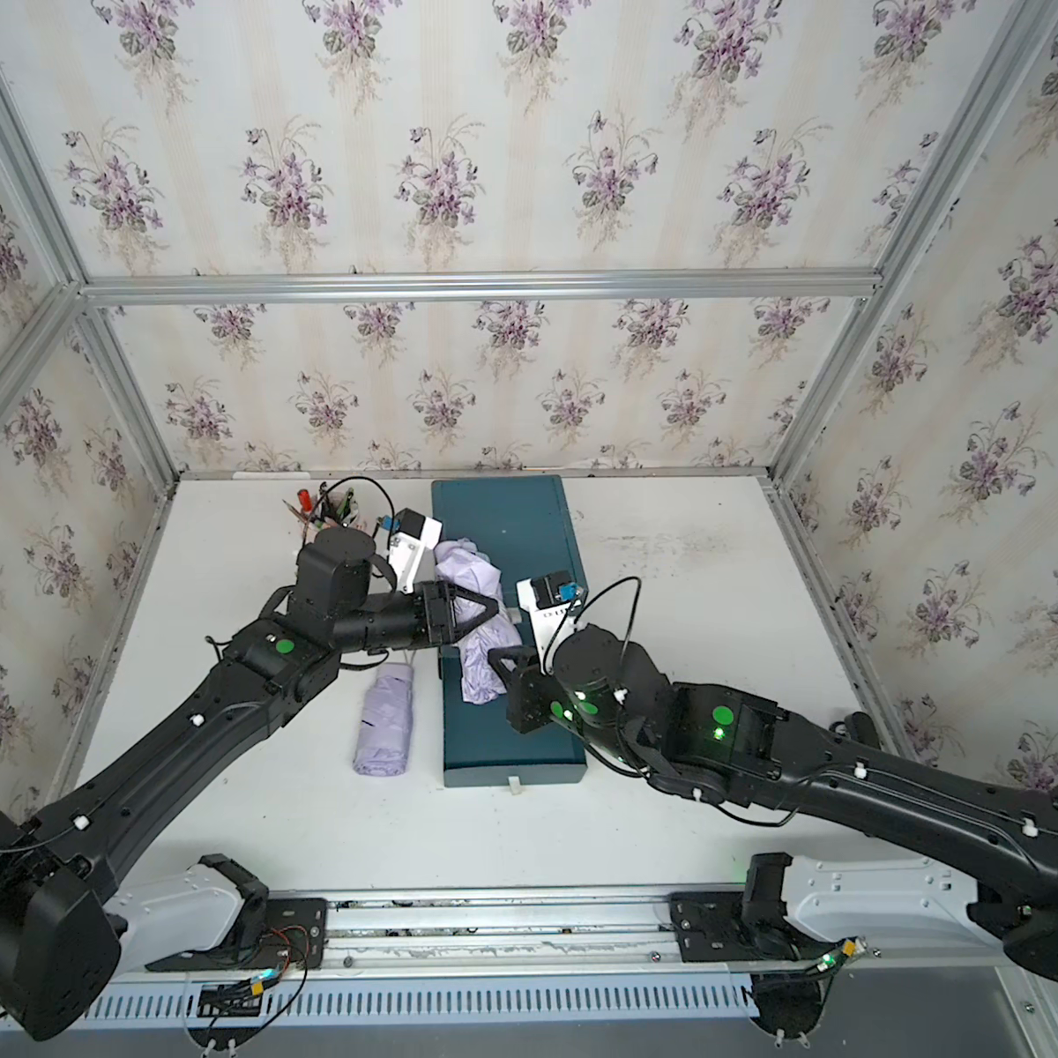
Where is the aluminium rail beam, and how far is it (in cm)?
(563, 934), 76.1 cm
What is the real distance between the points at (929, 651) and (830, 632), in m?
0.14
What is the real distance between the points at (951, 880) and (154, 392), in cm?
121.1
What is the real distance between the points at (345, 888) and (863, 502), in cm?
98.7
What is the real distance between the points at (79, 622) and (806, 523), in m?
1.27
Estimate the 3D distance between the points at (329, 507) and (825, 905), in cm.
79.7
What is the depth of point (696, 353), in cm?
109.3
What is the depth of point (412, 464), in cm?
126.0
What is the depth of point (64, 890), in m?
0.39
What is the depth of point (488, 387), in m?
1.14
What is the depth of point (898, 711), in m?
0.98
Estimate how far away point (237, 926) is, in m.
0.63
